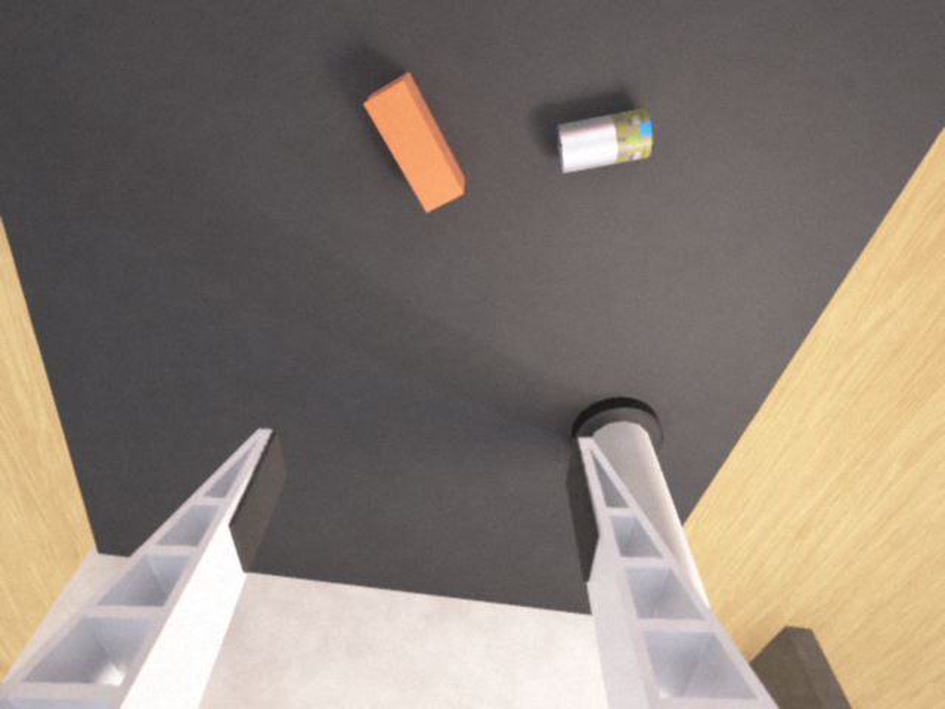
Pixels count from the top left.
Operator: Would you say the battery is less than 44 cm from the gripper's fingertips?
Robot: yes
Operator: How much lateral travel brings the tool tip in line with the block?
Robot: left by 3.0 cm
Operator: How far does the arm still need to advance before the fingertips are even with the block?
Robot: about 29.2 cm
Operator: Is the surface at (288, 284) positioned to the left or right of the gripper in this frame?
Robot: left
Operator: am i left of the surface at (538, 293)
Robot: yes
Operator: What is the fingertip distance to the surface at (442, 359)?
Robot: about 38.7 cm
